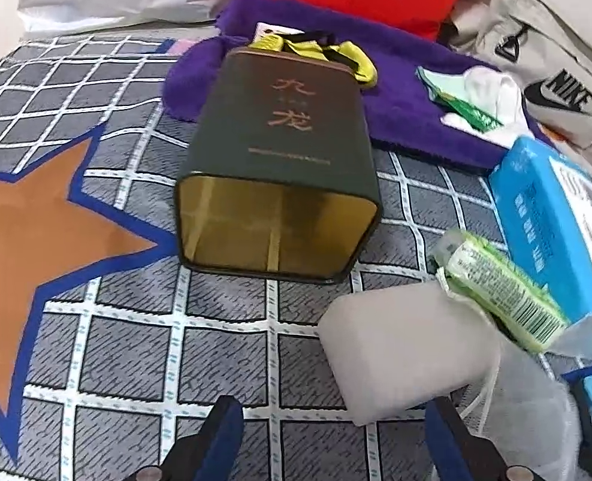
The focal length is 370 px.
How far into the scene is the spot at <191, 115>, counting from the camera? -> ~22.9 centimetres
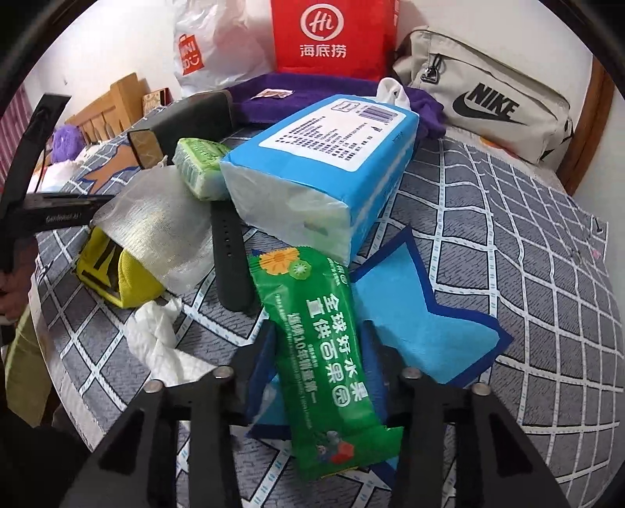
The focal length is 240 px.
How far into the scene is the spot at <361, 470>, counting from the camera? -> ~7.8 centimetres
